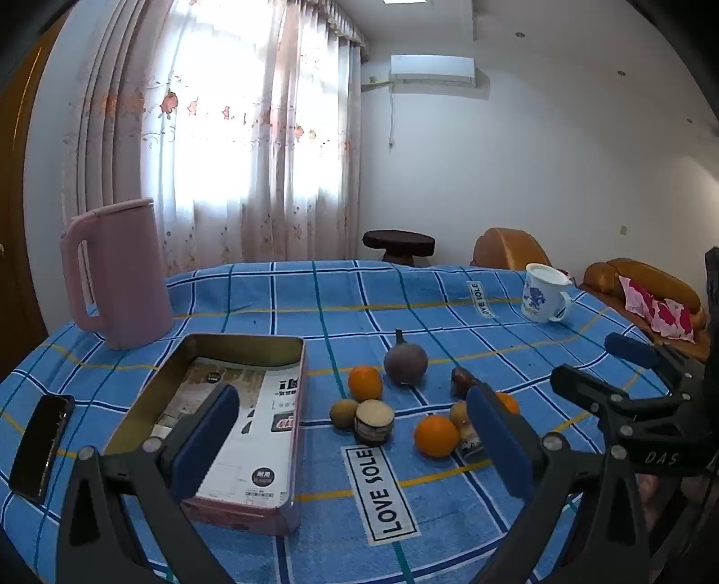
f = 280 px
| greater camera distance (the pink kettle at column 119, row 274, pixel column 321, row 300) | Pixel column 321, row 300. |
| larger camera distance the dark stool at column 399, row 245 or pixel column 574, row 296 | The dark stool at column 399, row 245. |
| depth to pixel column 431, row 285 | 49.9 centimetres. |
